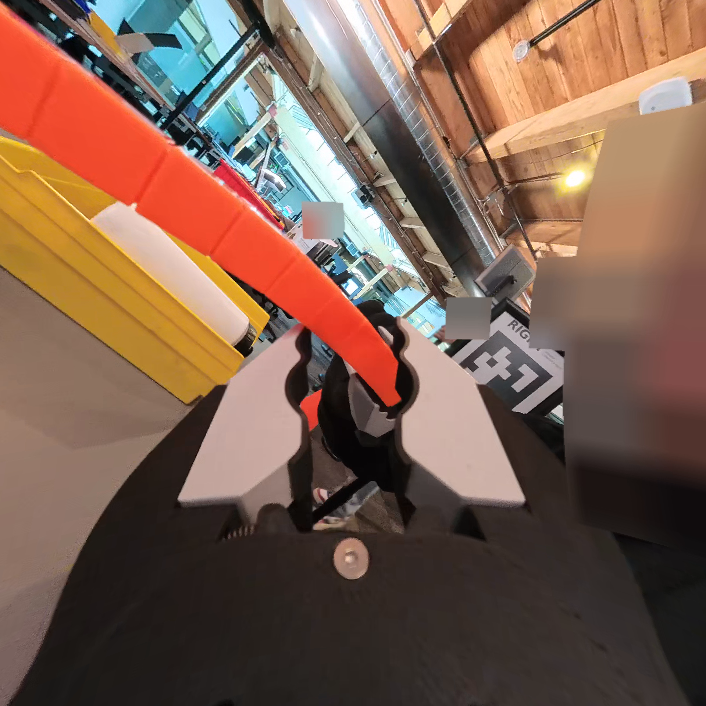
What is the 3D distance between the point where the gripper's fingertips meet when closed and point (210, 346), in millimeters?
241

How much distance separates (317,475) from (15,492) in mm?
1907

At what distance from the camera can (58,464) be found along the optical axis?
0.716 ft

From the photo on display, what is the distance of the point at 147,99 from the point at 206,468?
14.846 ft

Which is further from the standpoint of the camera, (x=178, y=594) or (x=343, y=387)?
(x=343, y=387)

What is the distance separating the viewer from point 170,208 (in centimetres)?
8.2

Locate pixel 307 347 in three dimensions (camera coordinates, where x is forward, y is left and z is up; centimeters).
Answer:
(12.5, 1.9, 0.2)

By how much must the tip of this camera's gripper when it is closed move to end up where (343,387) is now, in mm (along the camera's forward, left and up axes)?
(139, 9, -49)

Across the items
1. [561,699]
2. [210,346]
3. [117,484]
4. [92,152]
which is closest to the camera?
[561,699]

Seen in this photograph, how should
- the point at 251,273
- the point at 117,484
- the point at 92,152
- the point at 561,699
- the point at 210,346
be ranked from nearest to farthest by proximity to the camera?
1. the point at 561,699
2. the point at 92,152
3. the point at 251,273
4. the point at 117,484
5. the point at 210,346

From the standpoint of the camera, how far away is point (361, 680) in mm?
38

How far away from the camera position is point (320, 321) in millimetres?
119

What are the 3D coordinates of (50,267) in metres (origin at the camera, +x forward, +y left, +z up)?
(0.293, 0.300, 0.085)

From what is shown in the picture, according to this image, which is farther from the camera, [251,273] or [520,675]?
[251,273]

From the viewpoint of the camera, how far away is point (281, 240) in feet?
0.317

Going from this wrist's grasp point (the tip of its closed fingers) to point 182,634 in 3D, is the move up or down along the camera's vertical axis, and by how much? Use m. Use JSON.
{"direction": "down", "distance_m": 0.055}

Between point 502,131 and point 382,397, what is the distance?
4.352 metres

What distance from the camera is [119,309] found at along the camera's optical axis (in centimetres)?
31.2

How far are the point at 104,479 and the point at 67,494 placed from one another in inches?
1.04

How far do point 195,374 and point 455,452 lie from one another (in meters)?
0.346

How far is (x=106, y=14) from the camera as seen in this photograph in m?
4.753

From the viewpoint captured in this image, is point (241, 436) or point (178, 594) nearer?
point (178, 594)

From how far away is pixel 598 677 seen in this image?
38 mm

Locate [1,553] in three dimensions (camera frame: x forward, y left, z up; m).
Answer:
(0.168, 0.199, -0.114)

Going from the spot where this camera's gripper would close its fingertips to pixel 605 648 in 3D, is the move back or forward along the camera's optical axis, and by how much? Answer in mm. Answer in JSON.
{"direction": "back", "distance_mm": 109}

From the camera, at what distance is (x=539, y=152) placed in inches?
125.26

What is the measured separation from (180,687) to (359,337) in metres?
0.109
